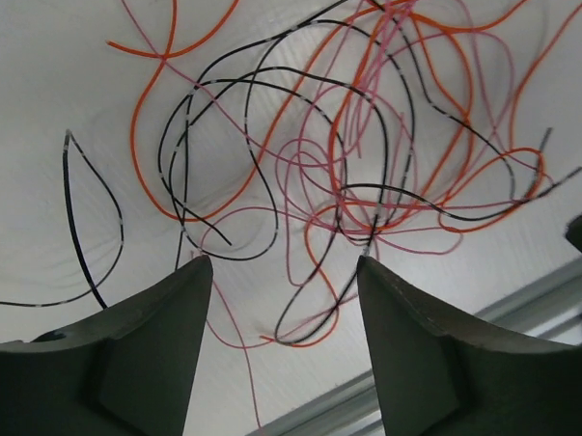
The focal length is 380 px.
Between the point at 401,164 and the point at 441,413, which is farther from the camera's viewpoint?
the point at 401,164

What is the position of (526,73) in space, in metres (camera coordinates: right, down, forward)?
(0.139, -0.085, 0.223)

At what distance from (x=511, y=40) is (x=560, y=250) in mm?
155

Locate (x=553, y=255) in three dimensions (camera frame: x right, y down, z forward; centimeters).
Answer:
(19.1, 2.7, 27.3)

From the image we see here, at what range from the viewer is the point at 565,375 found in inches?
1.67

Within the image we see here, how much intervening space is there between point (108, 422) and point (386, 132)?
19.9 cm

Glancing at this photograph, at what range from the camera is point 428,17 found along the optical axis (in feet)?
0.666

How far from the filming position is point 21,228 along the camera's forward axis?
8.08 inches

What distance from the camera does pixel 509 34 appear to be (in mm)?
213

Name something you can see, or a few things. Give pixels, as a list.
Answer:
- cables (361, 168)

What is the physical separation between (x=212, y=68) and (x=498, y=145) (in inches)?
7.04

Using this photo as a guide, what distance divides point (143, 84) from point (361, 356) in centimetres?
23.1

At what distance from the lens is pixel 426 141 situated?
8.93 inches

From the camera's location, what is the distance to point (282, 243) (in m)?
0.234

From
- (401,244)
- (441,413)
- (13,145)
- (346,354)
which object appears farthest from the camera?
(346,354)

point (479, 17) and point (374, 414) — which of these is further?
point (374, 414)

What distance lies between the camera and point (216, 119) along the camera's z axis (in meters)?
0.203

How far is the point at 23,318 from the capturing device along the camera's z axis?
0.732 feet
